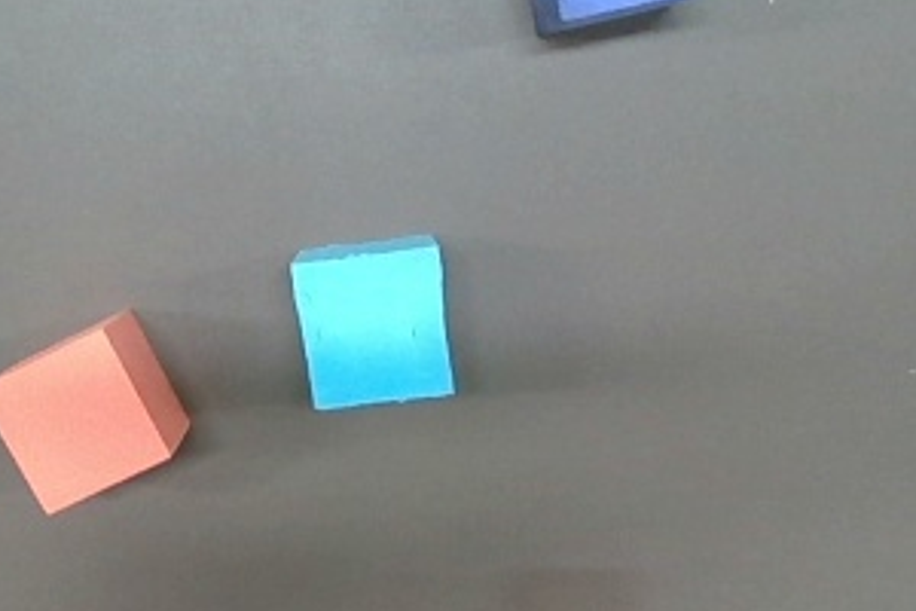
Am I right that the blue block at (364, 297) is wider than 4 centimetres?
Yes.

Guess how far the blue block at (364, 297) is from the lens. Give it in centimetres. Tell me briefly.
Its depth is about 47.1 centimetres.

